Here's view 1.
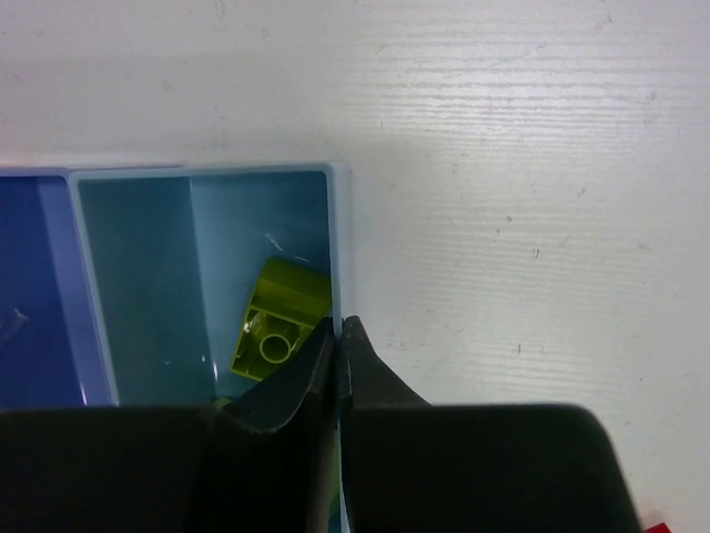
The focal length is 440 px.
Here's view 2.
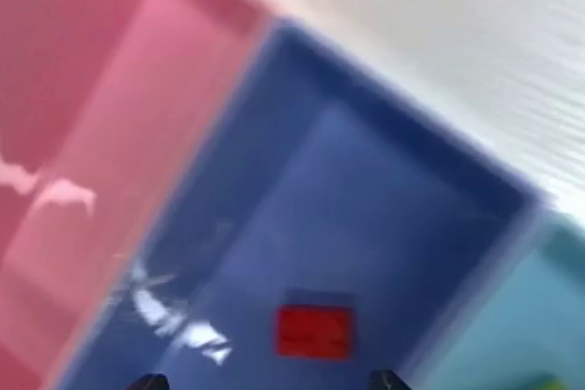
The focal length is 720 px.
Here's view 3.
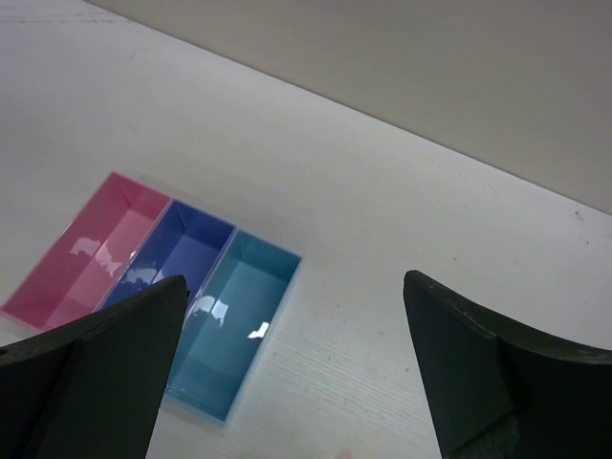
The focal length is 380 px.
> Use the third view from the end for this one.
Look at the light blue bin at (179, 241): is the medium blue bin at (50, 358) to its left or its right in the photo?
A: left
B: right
A
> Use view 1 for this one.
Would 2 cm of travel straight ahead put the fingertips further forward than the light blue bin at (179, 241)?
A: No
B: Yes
A
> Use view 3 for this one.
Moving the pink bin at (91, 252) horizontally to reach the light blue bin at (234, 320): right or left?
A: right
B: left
A
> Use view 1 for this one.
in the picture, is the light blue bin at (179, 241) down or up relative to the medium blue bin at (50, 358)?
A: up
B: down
A
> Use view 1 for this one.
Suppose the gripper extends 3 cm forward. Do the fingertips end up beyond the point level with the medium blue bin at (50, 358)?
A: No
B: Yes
B
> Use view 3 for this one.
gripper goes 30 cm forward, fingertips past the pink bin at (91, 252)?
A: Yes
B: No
A
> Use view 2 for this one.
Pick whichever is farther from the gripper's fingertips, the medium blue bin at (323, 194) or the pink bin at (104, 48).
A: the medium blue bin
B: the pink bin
B
